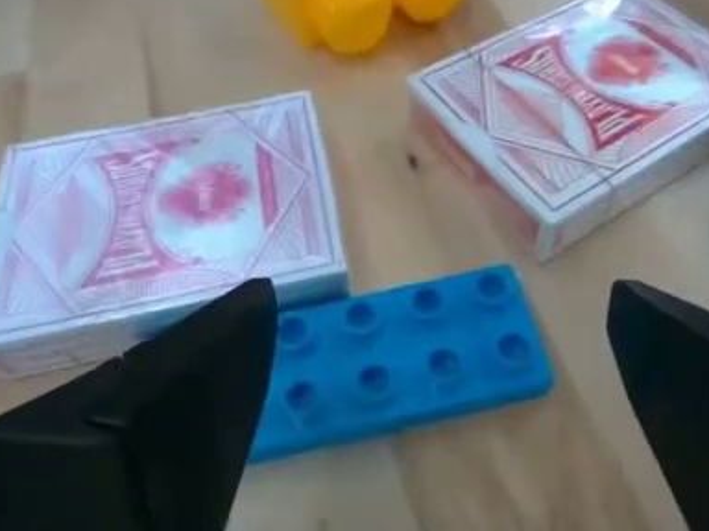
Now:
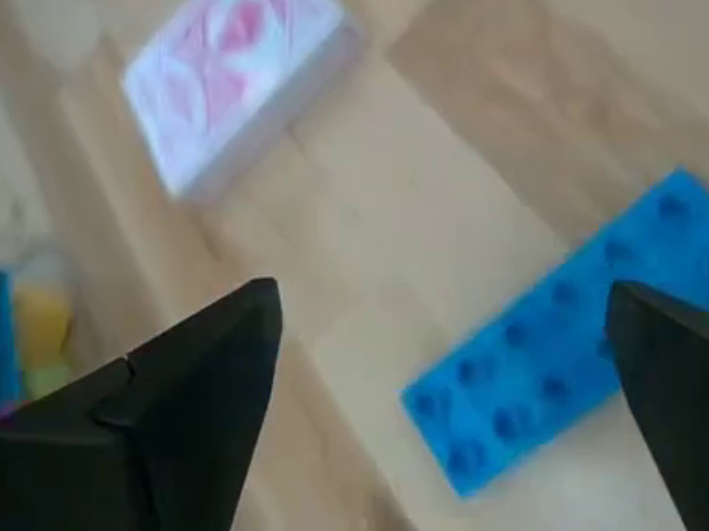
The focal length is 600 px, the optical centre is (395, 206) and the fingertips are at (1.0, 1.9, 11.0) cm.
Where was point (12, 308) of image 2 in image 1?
out of view
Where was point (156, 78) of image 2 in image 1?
[51, 177]
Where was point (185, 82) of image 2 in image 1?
[89, 207]
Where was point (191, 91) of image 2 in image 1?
[89, 224]
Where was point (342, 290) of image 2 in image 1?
out of view
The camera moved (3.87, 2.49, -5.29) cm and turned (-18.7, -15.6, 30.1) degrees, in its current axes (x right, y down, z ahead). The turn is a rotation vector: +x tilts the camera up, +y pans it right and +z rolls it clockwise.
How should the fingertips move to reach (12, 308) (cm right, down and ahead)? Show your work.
In image 1: out of view, so can't triangulate
Estimated depth: about 23.9 cm
Right of the camera: about -15.5 cm
Down from the camera: about 4.1 cm
From the fingertips = (right, down, depth) - fingertips = (-15.5, 4.1, 23.9) - (1.0, 1.9, 11.0) = (-16.5, 2.2, 12.9) cm
Between the fingers? no
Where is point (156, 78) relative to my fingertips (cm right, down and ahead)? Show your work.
In image 1: (51, 177)
Lens distortion: small
Corrected for the turn = (51, 177) rotated by (18.7, 15.6, -30.1) degrees = (212, 120)
Shift in x = 212 - 156 = 56 px
Pixels from centre = 212 - 395 = -183 px
Depth = (focal length * move right - pixels from centre * move ahead) / shift = (600 * 3.87 - (-183) * (-5.29)) / 56 = (2322 - 968.07) / 56 = 1353.93 / 56 = 24.2 cm
Right of the camera = (x - centre x) * depth / focal length = (156 - 395) * 24.2 / 600 = -9.6 cm
Down from the camera = (y - centre y) * depth / focal length = (78 - 206) * 24.2 / 600 = -5.2 cm
From the fingertips = (right, down, depth) - fingertips = (-9.6, -5.2, 24.2) - (1.0, 1.9, 11.0) = (-10.6, -7.1, 13.2) cm
Between the fingers? no
